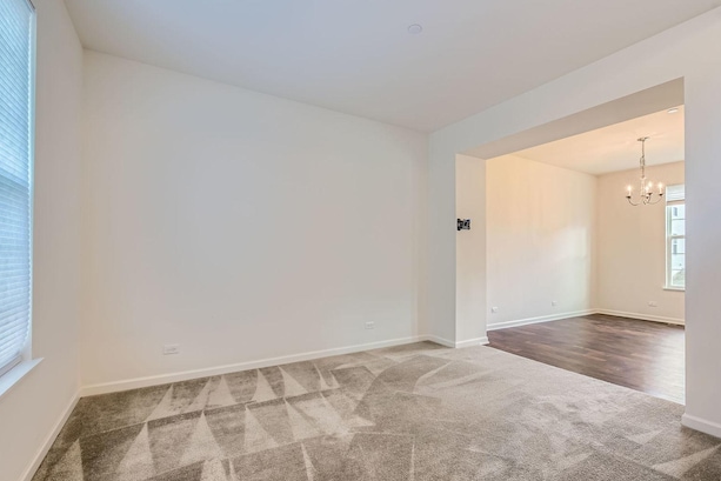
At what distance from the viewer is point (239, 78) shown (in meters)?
3.49

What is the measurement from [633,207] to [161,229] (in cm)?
848

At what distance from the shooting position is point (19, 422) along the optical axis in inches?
70.1

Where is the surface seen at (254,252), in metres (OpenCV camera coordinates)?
(-1.16, 0.13, 3.71)

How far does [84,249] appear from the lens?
2981mm

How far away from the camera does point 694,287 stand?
2.48 metres

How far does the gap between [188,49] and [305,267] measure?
95.0 inches

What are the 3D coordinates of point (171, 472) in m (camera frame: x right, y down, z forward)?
(-1.10, 1.34, 1.95)

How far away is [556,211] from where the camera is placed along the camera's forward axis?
6.78 meters

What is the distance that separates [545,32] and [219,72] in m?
2.96

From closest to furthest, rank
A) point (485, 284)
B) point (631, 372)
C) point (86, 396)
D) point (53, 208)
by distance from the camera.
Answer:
point (53, 208) < point (86, 396) < point (631, 372) < point (485, 284)

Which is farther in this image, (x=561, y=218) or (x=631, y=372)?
(x=561, y=218)

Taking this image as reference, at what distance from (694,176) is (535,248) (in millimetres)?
4095

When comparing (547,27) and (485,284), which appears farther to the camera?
(485,284)

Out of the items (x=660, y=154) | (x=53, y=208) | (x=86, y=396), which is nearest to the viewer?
(x=53, y=208)

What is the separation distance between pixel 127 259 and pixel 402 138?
3.63 metres

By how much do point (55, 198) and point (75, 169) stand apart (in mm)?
565

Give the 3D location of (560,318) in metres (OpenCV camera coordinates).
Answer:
(3.99, 1.55, 6.71)

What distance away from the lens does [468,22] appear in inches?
103

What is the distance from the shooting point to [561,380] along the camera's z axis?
3.36 meters

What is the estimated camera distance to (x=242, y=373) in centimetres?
353

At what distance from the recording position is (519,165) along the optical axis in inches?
246

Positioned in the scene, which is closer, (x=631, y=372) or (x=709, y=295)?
(x=709, y=295)
